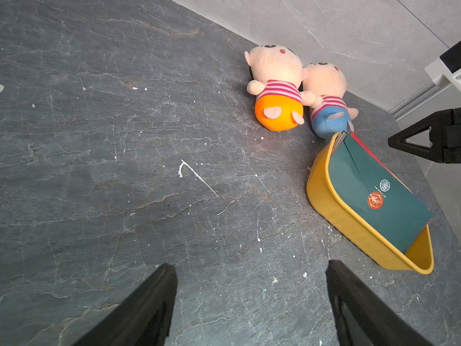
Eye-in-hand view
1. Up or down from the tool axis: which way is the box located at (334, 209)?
Move down.
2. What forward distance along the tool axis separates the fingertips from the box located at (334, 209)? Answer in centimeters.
Estimated 18 cm.
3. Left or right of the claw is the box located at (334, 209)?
Confirmed: right.
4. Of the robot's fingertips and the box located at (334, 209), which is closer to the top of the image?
The box located at (334, 209) is closer to the top edge than the robot's fingertips.
